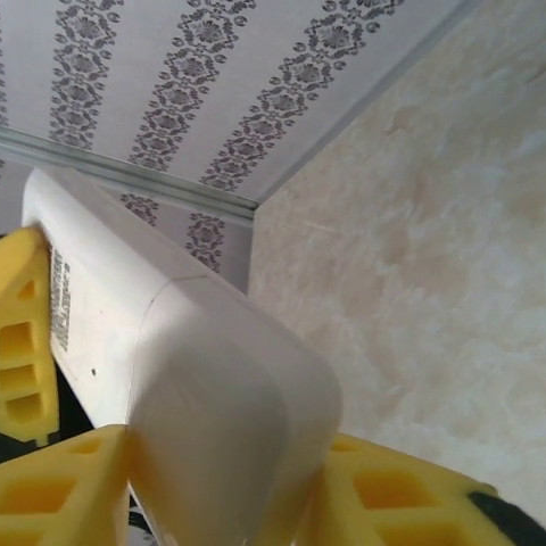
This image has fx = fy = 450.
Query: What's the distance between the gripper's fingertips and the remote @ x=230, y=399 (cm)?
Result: 3.4
